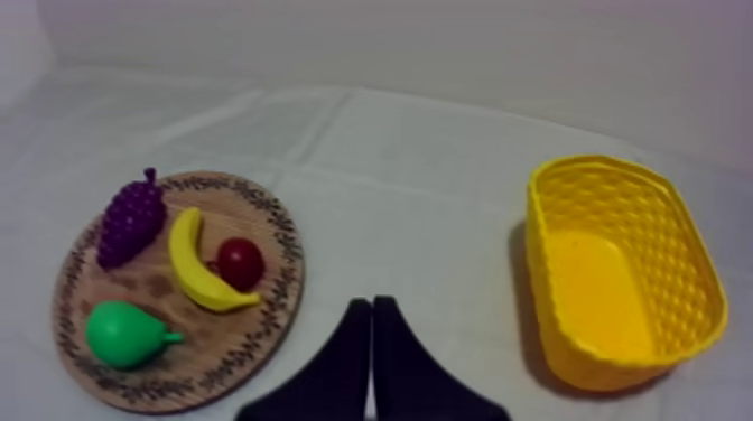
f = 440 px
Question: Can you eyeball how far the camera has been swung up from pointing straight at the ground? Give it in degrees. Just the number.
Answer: 41

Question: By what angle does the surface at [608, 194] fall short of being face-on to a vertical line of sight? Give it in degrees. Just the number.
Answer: 80

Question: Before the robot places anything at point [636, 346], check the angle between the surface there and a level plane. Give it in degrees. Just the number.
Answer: 2

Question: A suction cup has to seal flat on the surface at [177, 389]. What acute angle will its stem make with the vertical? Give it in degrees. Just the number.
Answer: 7

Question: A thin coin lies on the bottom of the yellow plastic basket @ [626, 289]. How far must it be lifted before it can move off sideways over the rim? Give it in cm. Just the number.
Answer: 10.4

